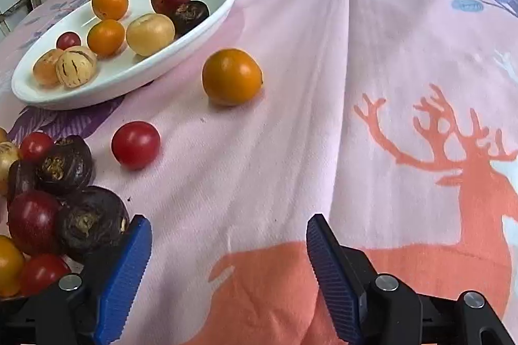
### Someone facing the camera is told to glance toward the dark purple-brown fruit at 92,220. With 12 o'clock straight ahead, should they glance nearer 3 o'clock or 9 o'clock?
A. 9 o'clock
B. 3 o'clock
B

### Which half, bottom or top, does the dark purple-brown fruit at 92,220 occupy after the frame is given a three-quarter turn anticlockwise?
A. bottom
B. top
B

### If the robot collected items in top-down order as shown in the photo, which of the red tomato at 135,143 or the dark purple-brown fruit at 92,220 would be collected later?
A. the red tomato
B. the dark purple-brown fruit
B

